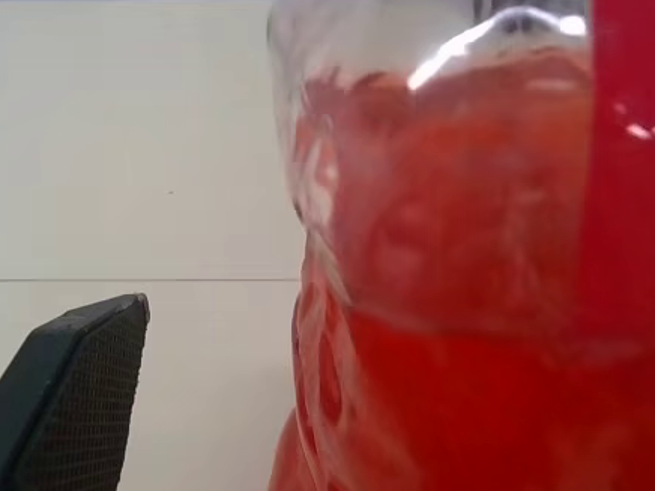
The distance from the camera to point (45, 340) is 7.2 centimetres.
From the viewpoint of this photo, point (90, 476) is 7.1 centimetres away.
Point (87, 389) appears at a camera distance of 7.1 centimetres.
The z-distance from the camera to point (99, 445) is 7.4 centimetres.
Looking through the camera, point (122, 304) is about 9.0 centimetres away.
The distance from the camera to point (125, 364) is 8.6 centimetres.
